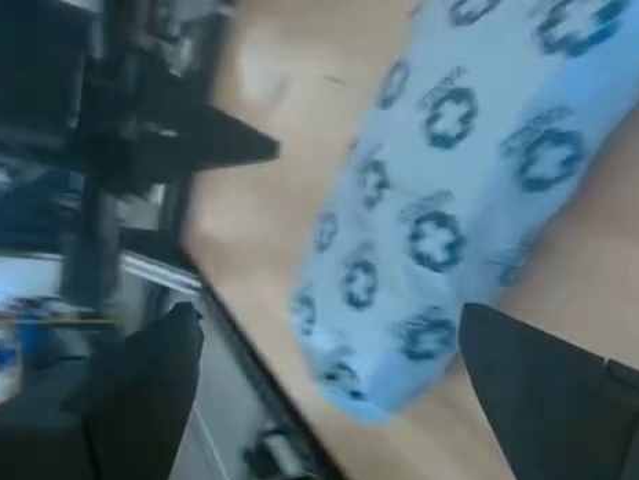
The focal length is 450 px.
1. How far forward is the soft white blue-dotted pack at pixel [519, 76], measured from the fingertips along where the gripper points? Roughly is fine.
Approx. 6 centimetres.
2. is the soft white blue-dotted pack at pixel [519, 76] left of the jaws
Nope.
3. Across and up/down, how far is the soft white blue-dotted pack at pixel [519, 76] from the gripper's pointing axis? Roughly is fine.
Right: 6 centimetres / up: 6 centimetres.
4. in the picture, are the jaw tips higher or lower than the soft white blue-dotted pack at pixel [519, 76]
Lower.
